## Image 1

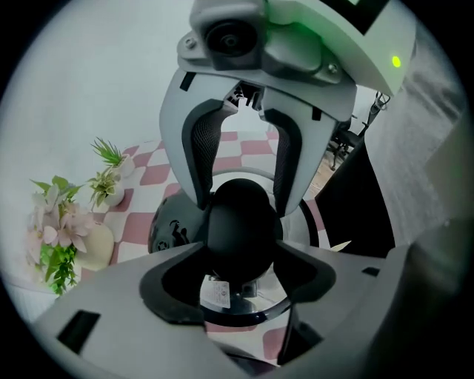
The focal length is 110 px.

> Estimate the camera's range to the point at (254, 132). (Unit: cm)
33.9 centimeters
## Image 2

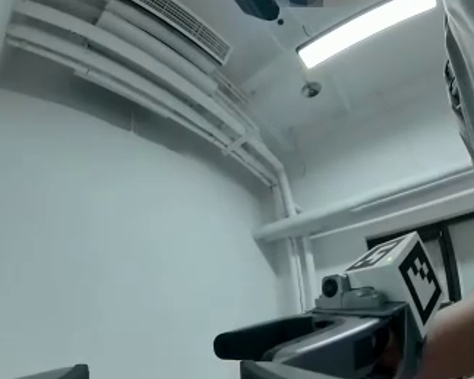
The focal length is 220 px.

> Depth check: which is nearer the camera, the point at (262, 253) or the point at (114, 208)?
the point at (114, 208)
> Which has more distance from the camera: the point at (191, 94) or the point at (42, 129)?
the point at (191, 94)
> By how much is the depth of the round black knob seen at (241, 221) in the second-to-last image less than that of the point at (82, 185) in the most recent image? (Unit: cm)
106.1 centimeters
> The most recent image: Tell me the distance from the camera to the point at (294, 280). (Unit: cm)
261.4 centimeters
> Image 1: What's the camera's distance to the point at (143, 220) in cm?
17.8 centimeters
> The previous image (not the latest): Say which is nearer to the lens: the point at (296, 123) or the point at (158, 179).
the point at (296, 123)
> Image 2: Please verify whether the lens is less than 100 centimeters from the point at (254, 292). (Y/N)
N
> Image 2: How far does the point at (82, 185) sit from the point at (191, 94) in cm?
109.1 centimeters
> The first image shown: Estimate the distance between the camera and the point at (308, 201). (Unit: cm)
20.6 centimeters
